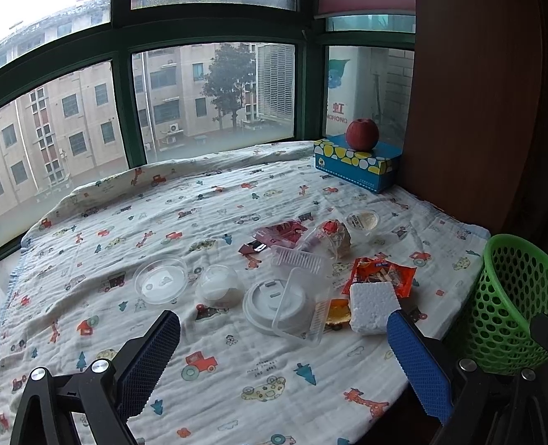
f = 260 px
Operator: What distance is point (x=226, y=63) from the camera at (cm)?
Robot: About 67.8 cm
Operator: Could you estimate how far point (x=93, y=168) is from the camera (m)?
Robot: About 0.586 m
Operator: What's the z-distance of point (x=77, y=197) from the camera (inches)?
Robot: About 21.6 in
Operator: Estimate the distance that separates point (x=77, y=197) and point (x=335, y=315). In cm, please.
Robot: About 69.6 cm
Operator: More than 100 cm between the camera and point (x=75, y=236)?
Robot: No
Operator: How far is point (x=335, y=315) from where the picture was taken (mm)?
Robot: About 291 mm
